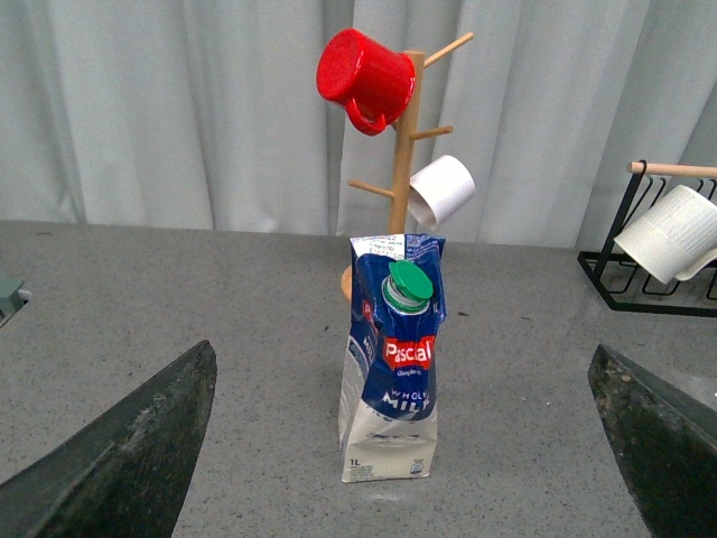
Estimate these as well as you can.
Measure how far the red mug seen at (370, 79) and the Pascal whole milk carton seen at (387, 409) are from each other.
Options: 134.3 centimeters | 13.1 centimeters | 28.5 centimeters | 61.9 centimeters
28.5 centimeters
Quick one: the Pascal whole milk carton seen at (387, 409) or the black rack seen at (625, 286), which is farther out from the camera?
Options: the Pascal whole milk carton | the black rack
the black rack
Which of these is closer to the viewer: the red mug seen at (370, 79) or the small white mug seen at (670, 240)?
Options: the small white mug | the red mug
the red mug
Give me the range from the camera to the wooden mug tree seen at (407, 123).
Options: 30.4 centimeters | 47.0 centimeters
47.0 centimeters
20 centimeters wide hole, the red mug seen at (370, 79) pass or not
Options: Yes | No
Yes
